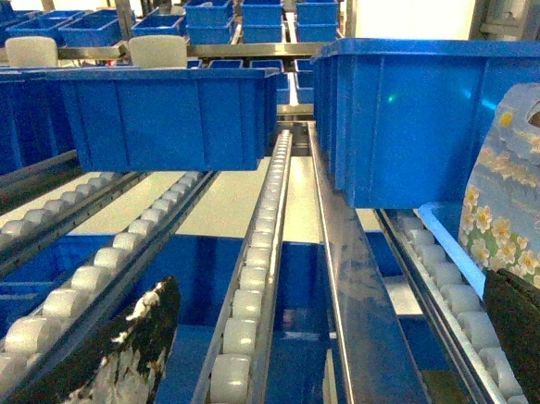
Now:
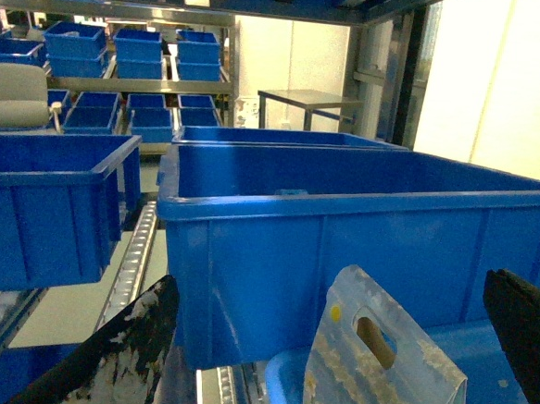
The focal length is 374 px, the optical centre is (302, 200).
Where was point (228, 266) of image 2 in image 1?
[393, 107]
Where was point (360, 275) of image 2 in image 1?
[534, 84]
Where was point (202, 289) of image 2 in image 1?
[369, 127]
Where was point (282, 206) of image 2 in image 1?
[448, 46]
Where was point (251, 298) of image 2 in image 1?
[410, 141]
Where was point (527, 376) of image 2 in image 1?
on the gripper
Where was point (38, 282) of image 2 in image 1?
[211, 166]
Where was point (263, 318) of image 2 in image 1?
[418, 164]
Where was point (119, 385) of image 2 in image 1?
on the gripper
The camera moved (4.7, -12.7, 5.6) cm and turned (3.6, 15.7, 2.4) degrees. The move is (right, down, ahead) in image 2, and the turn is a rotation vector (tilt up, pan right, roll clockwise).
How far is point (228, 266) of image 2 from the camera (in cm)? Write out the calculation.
Same point in image 1: (393, 107)
Lens distortion: small
Without the rotation = (393, 107) rotated by (-3.6, -15.7, -2.4) degrees = (285, 132)
Parallax in y = 132 - 266 = -134 px
Pixels from centre = 132 - 200 = -68 px
Depth = (focal length · move down - pixels from centre · move ahead) / parallax = (374 · (-12.7) - (-68) · 5.6) / (-134) = (-4749.8 - (-380.8)) / (-134) = -4369 / (-134) = 32.6 cm
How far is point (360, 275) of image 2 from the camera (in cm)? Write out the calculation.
Same point in image 1: (534, 84)
Lens distortion: small
Without the rotation = (534, 84) rotated by (-3.6, -15.7, -2.4) degrees = (404, 115)
Parallax in y = 115 - 275 = -160 px
Pixels from centre = 115 - 200 = -85 px
Depth = (focal length · move down - pixels from centre · move ahead) / parallax = (374 · (-12.7) - (-85) · 5.6) / (-160) = (-4749.8 - (-476)) / (-160) = -4273.8 / (-160) = 26.7 cm
